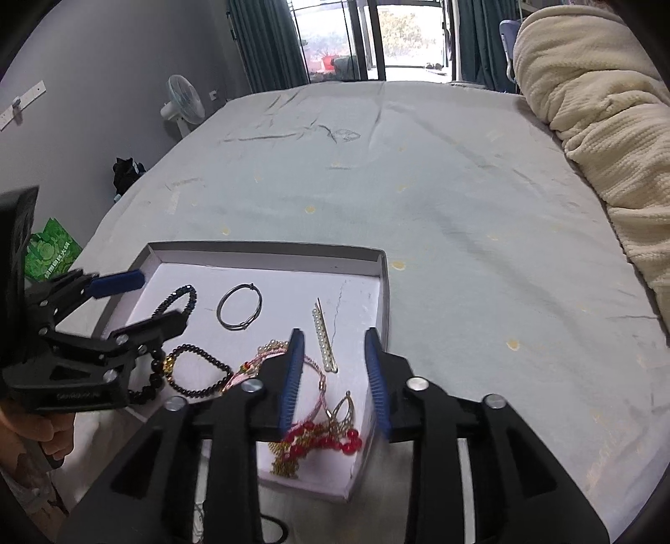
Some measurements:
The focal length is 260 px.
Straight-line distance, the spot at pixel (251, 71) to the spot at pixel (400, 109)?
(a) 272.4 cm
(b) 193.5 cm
b
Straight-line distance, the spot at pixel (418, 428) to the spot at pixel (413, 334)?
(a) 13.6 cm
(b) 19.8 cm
a
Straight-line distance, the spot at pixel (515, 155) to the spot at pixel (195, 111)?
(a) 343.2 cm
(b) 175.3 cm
b
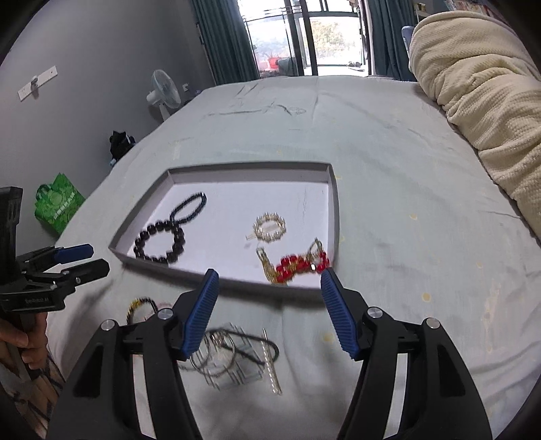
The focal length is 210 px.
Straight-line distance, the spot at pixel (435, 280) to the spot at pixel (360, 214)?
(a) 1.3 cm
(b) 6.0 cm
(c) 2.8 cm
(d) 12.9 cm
d
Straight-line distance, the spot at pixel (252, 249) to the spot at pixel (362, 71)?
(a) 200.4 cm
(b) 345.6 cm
b
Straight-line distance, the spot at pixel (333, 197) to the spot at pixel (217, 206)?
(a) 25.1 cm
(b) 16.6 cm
b
